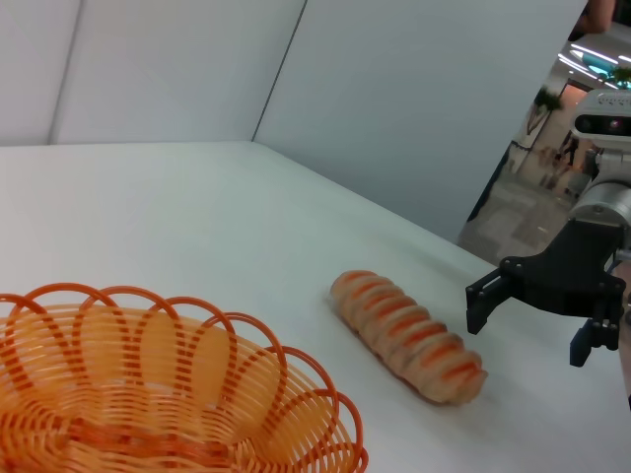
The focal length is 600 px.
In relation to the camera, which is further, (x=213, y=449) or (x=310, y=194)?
(x=310, y=194)

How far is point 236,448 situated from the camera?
302 millimetres

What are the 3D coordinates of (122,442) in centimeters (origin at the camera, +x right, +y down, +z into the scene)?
(-8.6, 9.4, 28.0)

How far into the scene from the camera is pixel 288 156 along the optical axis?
96.4 cm

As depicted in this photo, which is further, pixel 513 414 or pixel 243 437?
pixel 513 414

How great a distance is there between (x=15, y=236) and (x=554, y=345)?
517mm

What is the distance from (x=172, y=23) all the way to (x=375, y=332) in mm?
427

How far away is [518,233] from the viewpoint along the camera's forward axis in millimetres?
2830

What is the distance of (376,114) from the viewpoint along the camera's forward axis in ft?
3.01

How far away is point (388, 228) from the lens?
78.9 cm

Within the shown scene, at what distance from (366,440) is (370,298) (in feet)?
0.42

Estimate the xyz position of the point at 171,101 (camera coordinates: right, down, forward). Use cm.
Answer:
(-16.7, -16.7, 73.2)

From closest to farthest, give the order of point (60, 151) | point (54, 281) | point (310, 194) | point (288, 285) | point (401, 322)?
point (54, 281), point (401, 322), point (288, 285), point (60, 151), point (310, 194)

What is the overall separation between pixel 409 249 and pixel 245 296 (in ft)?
1.07

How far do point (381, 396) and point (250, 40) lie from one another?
1.896ft

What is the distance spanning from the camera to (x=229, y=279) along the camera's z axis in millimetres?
475

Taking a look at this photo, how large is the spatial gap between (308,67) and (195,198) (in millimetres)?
403

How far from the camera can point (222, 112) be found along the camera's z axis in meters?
0.85

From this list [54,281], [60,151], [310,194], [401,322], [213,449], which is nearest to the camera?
[213,449]

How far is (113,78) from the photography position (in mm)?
627

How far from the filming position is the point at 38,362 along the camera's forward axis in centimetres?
29.3

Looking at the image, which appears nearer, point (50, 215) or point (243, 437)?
point (243, 437)

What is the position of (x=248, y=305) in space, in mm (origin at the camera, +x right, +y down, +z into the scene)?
(-45, 50, 449)
